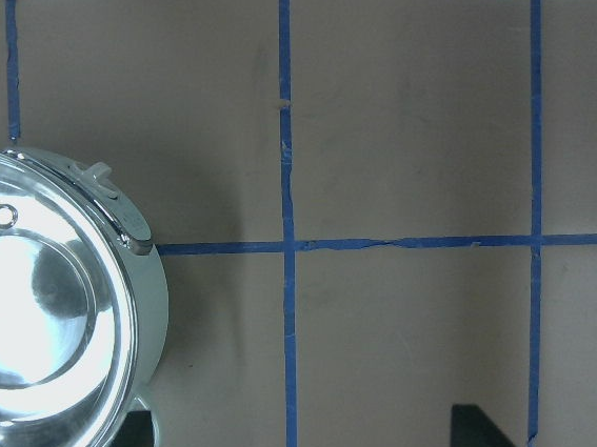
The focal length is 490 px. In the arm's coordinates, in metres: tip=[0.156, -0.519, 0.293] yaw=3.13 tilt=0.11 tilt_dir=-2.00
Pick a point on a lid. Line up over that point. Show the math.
Lid: at (18, 251)
Where the gripper would land: (263, 307)
Gap right in the picture: about -0.201 m
Gap up in the picture: about 0.057 m
Picture right, in the arm's axes = (cos(yaw), sin(yaw)) = (cos(3.13), sin(3.13)) = (-1.000, 0.012)
Picture up, in the arm's axes = (-sin(yaw), cos(yaw)) = (-0.012, -1.000)
Move = gap right * picture right + gap up * picture up = -0.201 * (-1.000, 0.012) + 0.057 * (-0.012, -1.000) = (0.200, -0.059) m
New position = tip + move = (0.156, -0.519) + (0.200, -0.059) = (0.356, -0.578) m
Length of the move = sqrt(0.200^2 + (-0.059)^2) = 0.209 m
Lined up already (within 0.02 m)? 0.209 >= 0.02, so no
